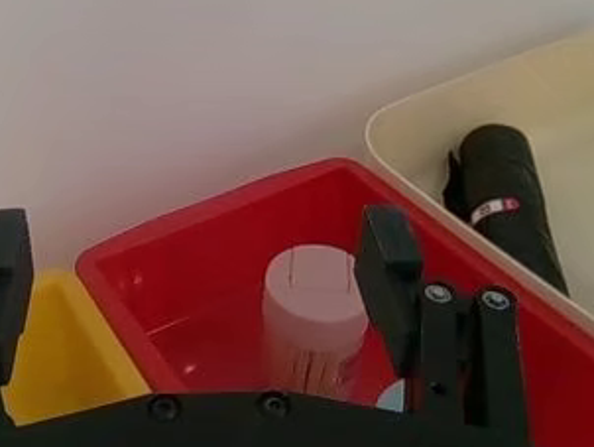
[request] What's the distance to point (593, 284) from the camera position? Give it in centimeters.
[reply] It's roughly 54.2 centimeters from the lens.
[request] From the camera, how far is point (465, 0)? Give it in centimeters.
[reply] About 57.2 centimeters from the camera.
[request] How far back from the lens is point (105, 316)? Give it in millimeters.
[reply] It's about 370 millimeters away.
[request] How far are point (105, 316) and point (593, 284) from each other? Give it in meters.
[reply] About 0.332 meters apart.
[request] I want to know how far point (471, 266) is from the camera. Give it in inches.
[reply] 16.4 inches.
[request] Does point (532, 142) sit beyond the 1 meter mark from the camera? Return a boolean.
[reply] False
